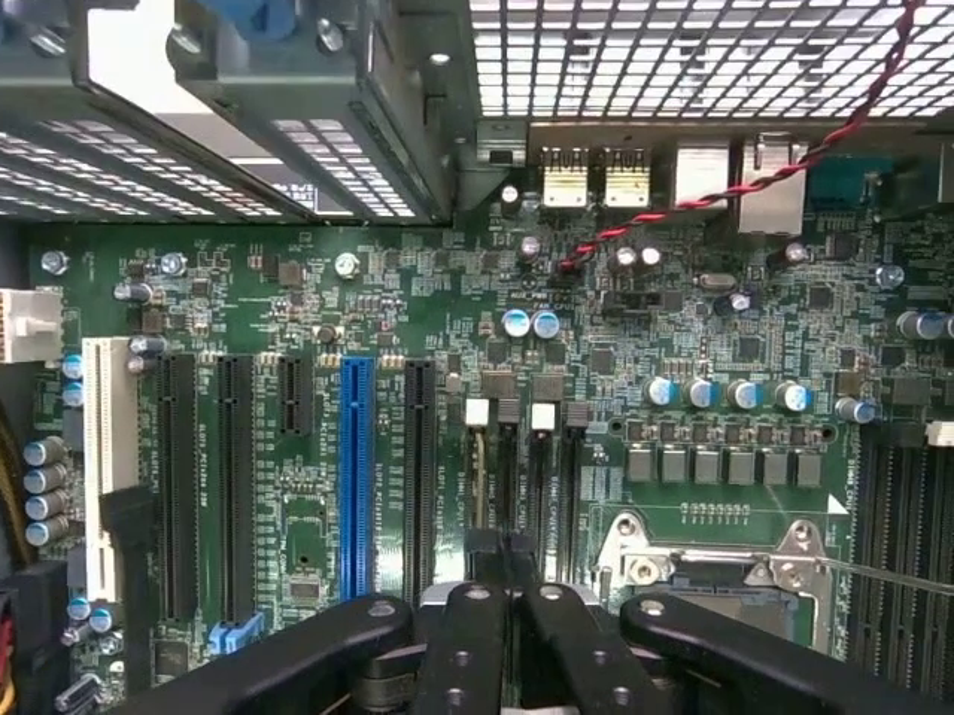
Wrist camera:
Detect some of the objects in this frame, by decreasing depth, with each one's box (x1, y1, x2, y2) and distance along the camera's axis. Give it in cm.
cylindrical capacitor: [22, 435, 67, 466], 19.6 cm
cylindrical capacitor: [25, 515, 69, 547], 19.4 cm
cylindrical capacitor: [24, 490, 69, 521], 19.4 cm
cylindrical capacitor: [22, 463, 69, 495], 19.3 cm
black memory slot: [155, 353, 198, 621], 19.1 cm
cylindrical capacitor: [113, 282, 154, 304], 18.9 cm
black memory slot: [402, 360, 437, 606], 18.8 cm
black memory slot: [216, 356, 255, 623], 18.7 cm
blue expansion slot: [338, 358, 374, 602], 18.7 cm
white PCI slot: [82, 337, 139, 602], 18.5 cm
black expansion slot: [277, 356, 315, 436], 18.5 cm
cylindrical capacitor: [835, 396, 878, 425], 18.0 cm
cylindrical capacitor: [644, 377, 677, 407], 17.9 cm
cylindrical capacitor: [684, 377, 717, 410], 17.8 cm
cylindrical capacitor: [726, 380, 760, 410], 17.7 cm
cylindrical capacitor: [774, 380, 811, 413], 17.7 cm
cylindrical capacitor: [896, 310, 945, 340], 17.6 cm
cylindrical capacitor: [766, 241, 809, 271], 17.1 cm
white plastic connector: [926, 422, 954, 447], 16.5 cm

